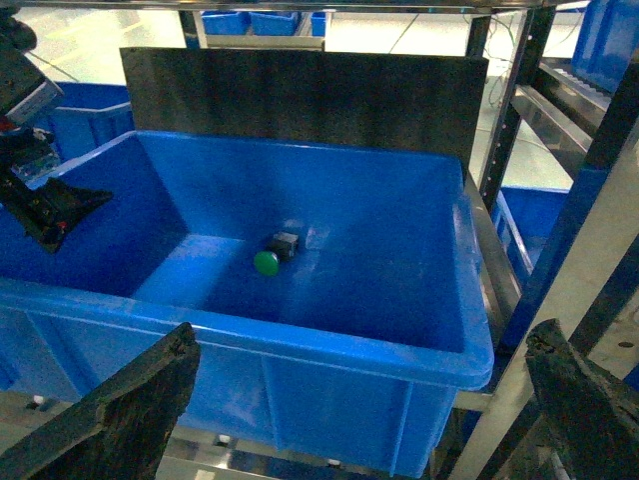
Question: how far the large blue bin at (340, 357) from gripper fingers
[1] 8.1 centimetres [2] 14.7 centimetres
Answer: [2]

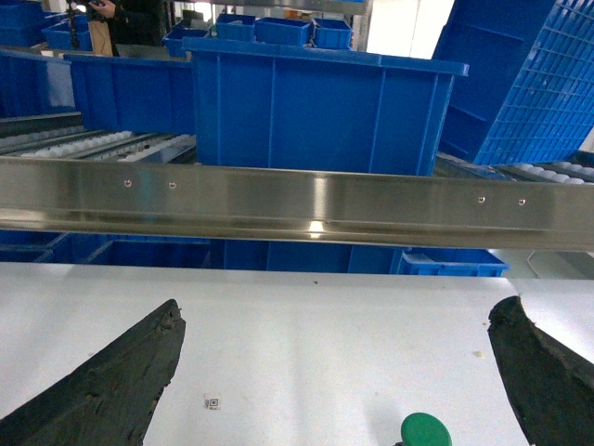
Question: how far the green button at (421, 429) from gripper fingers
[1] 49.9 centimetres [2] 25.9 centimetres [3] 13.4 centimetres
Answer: [2]

